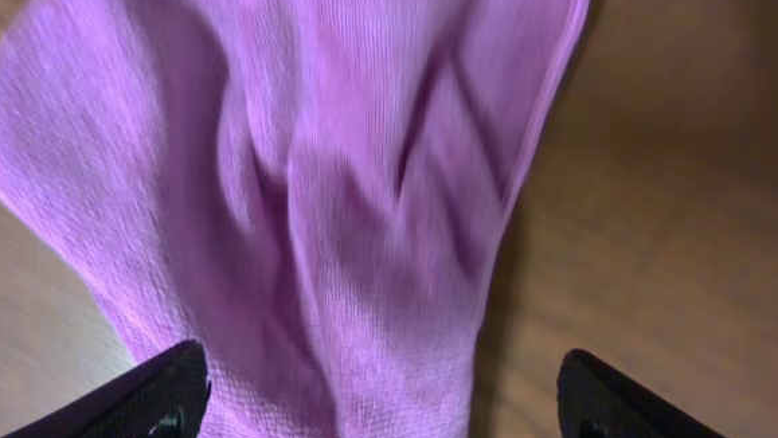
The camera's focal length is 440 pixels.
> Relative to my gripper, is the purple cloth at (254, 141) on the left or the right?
left
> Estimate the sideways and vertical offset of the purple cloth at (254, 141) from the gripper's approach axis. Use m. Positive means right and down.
(-0.05, -0.03)
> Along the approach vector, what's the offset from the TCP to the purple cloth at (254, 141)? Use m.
0.09
